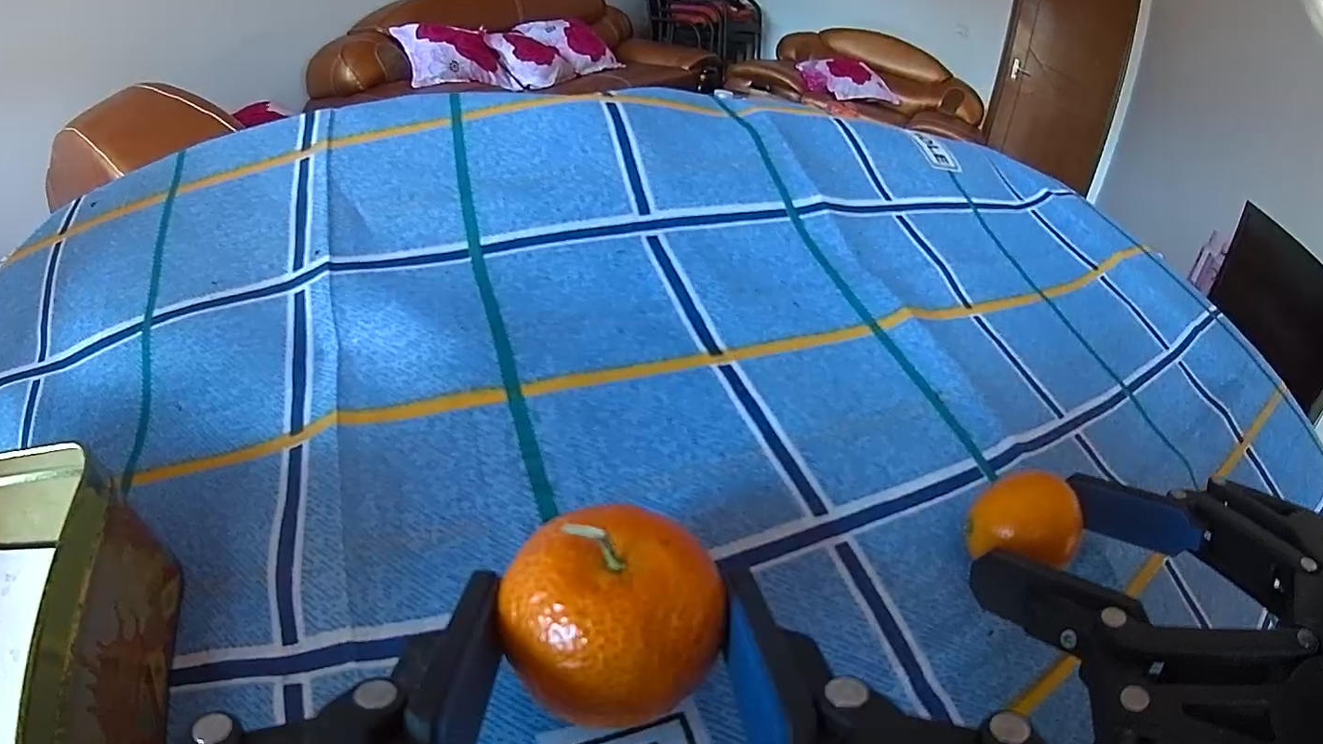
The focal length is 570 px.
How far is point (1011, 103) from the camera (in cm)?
261.9
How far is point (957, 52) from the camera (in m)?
2.56
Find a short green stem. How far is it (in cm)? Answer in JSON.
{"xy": [573, 529], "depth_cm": 10.4}
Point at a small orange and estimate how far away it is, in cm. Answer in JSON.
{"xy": [609, 601], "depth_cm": 9.4}
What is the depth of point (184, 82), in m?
1.40
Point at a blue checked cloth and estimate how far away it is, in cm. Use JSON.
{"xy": [350, 345], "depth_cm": 19.2}
